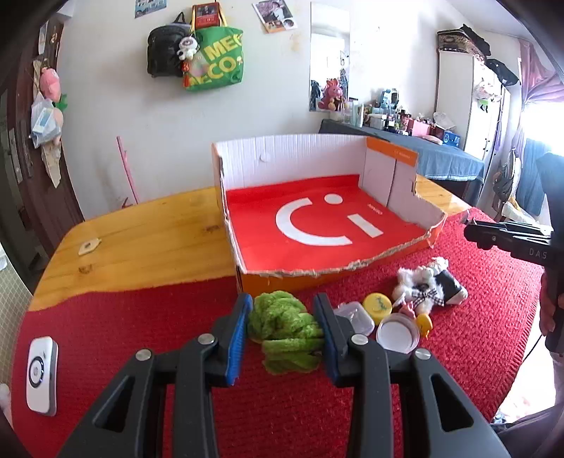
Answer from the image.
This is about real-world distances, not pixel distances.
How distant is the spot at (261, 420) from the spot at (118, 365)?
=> 128 mm.
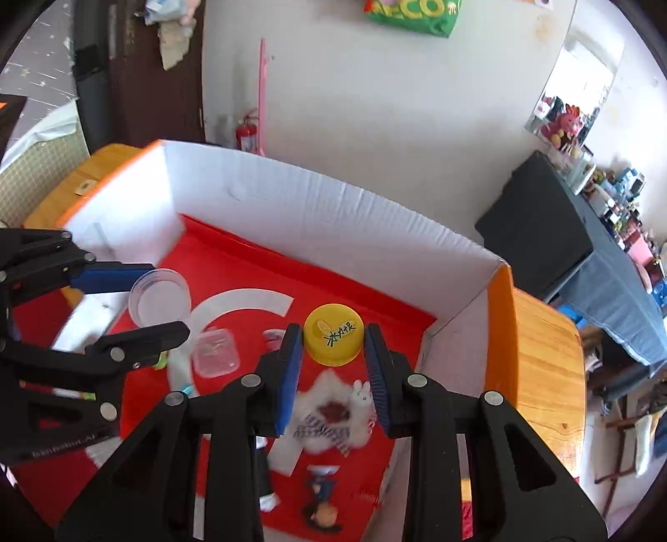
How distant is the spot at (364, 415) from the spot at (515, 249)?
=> 939 mm.
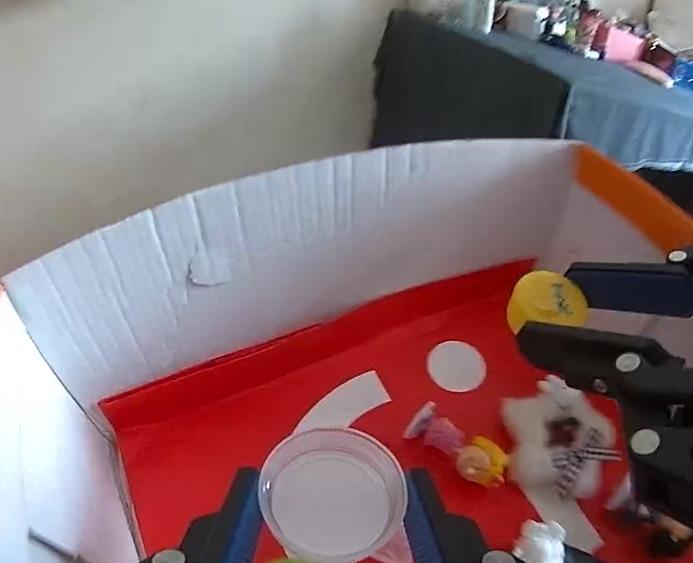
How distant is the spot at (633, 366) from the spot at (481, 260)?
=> 149 mm.
